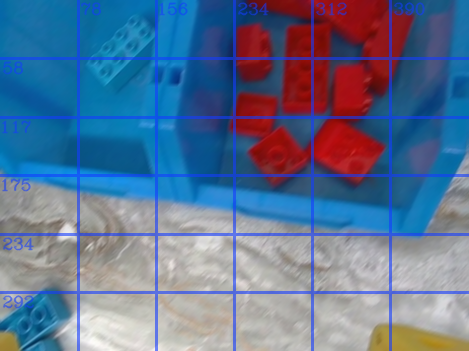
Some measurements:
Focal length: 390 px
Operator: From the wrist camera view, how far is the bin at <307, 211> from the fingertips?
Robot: 0.167 meters
